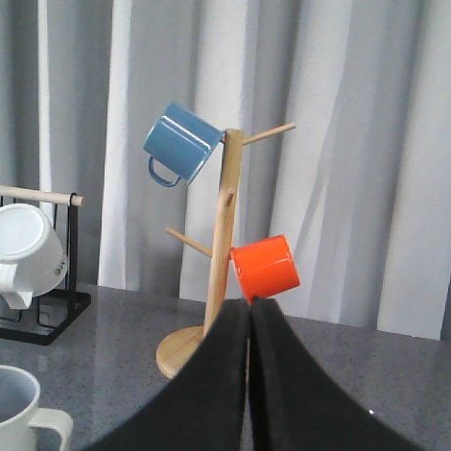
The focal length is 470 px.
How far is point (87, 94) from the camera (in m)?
0.733
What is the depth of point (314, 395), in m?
0.072
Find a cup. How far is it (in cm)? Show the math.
Position in the image: (180, 141)
Edge pixels: (151, 129), (202, 166)
Span in the image = √((202 - 151)² + (166 - 129)²) = 63 px
Real span ≈ 6.6 cm
Depth = focal length · real span / span in the image = 470 · 6.6 / 63 = 49.2 cm
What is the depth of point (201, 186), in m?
0.719
